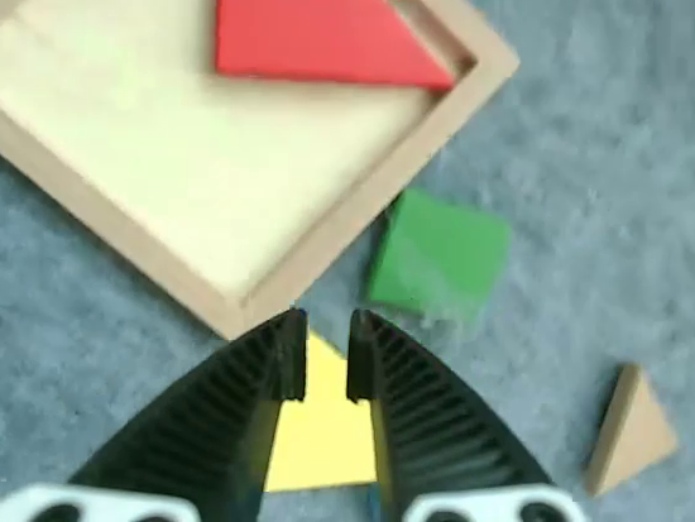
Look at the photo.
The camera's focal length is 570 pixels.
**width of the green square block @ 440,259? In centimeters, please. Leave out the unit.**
3.6

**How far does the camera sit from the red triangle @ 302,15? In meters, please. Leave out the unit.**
0.155

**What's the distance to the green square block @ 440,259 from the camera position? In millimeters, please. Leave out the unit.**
168

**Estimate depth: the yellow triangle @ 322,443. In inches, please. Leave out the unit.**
6.8

